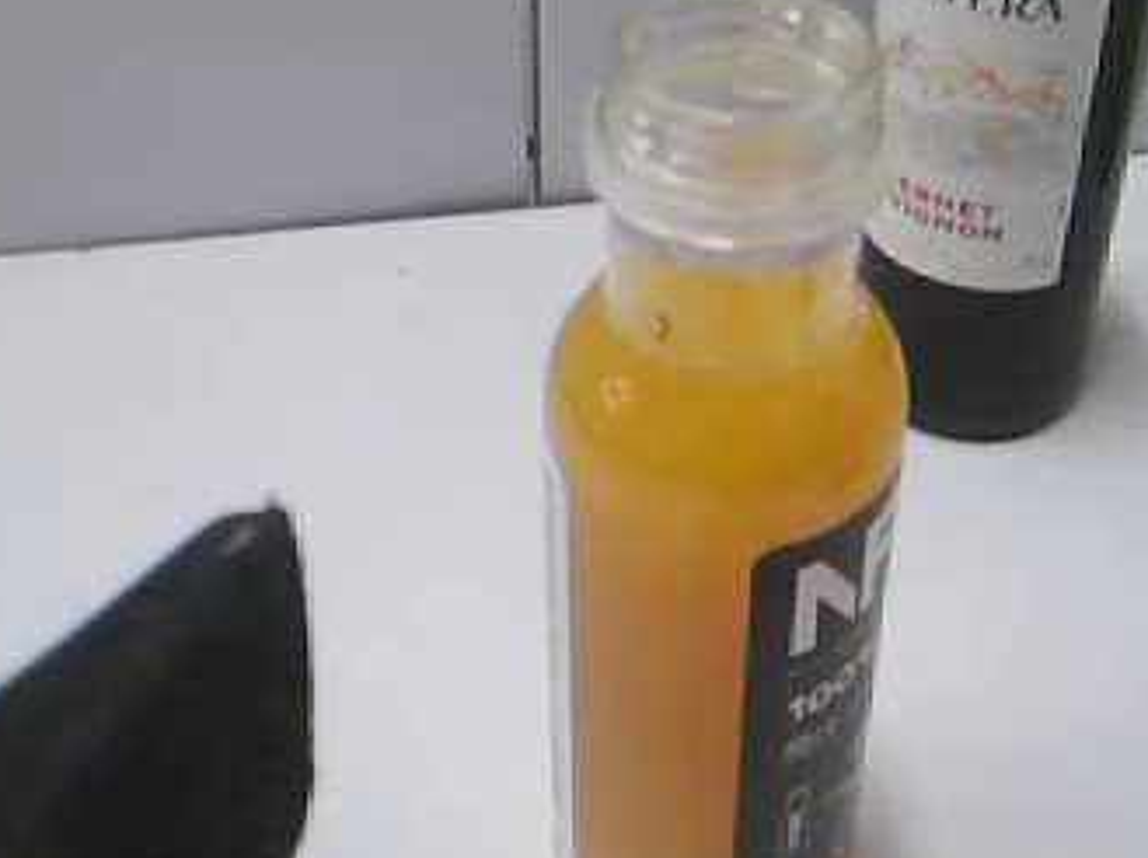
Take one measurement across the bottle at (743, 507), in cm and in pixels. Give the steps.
True span ≈ 4.5 cm
Endpoints: (549, 507), (895, 507)
Span in the image = 895 − 549 = 346 px
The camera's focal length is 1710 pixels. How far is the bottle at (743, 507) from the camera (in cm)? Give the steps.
Distance = focal length × true span / span in the image = 1710 × 4.5 / 346 = 22.2 cm
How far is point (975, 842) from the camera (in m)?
0.307
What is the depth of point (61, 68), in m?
0.424
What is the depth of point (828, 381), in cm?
20.7
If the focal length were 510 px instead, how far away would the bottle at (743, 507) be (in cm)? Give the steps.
Distance = focal length × true span / span in the image = 510 × 4.5 / 346 = 6.6 cm
